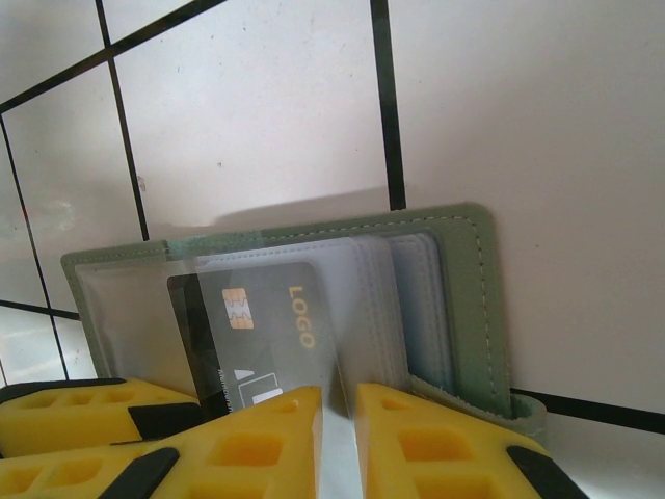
What depth does the camera see pixel (402,56) at?
Answer: About 84 millimeters from the camera.
delta depth pixel (232,225) vs pixel (499,82)?
Answer: 46 millimeters farther.
Pixel (232,225) from pixel (592,37), distance?
Answer: It comes to 95 millimeters.
What distance is pixel (636,247) from the camera at?
Answer: Roughly 69 millimeters.
If I'm looking through this camera, how far away is pixel (592,37)?
Answer: Roughly 66 millimeters.
Is the separation between pixel (320,127) and the camera under 40 millimeters?
Answer: Nope.
